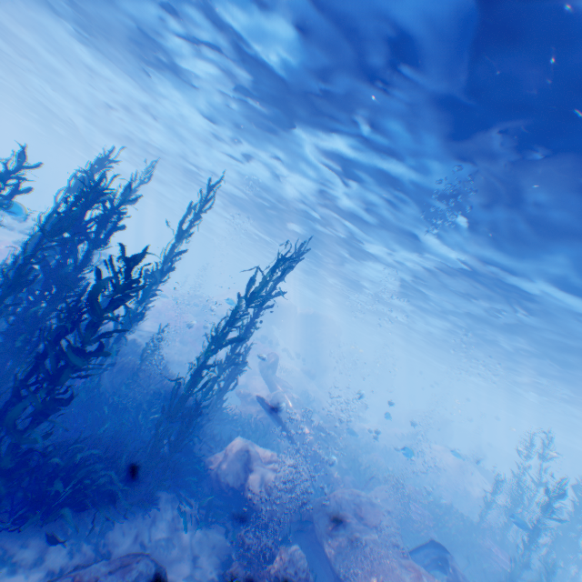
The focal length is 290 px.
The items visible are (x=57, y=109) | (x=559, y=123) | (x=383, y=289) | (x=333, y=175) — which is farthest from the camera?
(x=57, y=109)

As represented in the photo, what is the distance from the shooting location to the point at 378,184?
39.7 feet

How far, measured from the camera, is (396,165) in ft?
34.7

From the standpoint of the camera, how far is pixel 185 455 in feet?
32.4

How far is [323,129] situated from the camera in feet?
35.7

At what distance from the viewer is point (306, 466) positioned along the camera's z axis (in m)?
10.1

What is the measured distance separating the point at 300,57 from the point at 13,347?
35.4ft

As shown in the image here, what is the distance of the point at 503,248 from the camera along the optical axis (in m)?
11.7

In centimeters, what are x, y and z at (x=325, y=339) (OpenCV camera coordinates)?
(469, 669, 4000)

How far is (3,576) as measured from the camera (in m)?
4.90

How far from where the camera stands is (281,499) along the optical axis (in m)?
8.78

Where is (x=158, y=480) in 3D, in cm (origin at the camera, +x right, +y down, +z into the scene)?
(-373, 535, 821)

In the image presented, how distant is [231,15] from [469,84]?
694cm

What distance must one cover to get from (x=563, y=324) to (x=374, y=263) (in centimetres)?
1057

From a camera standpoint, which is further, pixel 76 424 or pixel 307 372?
pixel 307 372

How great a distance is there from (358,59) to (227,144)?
33.0ft

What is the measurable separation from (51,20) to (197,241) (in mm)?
58898

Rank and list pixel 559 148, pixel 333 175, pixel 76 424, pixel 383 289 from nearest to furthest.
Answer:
pixel 559 148, pixel 76 424, pixel 333 175, pixel 383 289

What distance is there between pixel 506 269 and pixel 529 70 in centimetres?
904

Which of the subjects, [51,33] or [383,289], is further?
[383,289]

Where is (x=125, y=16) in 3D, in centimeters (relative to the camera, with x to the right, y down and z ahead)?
(-621, -1031, 1095)

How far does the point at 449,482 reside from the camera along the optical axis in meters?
22.9

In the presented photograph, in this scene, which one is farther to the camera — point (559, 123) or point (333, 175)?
point (333, 175)
